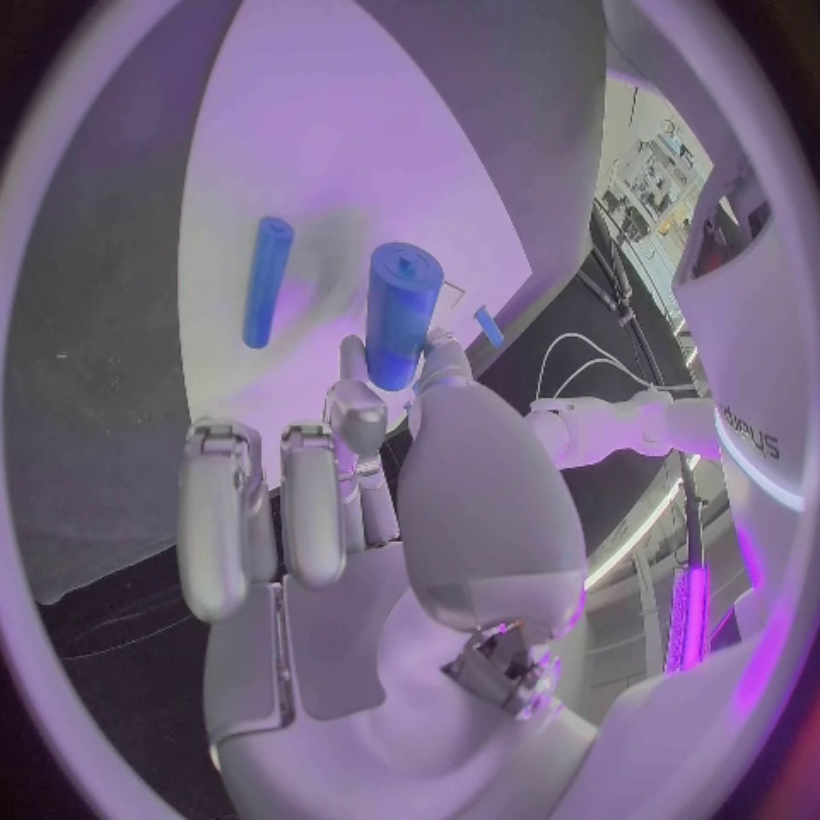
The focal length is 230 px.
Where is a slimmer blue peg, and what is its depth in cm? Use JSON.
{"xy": [263, 279], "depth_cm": 7.6}
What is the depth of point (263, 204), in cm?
6.7
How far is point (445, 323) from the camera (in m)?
0.242
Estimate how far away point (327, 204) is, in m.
0.084
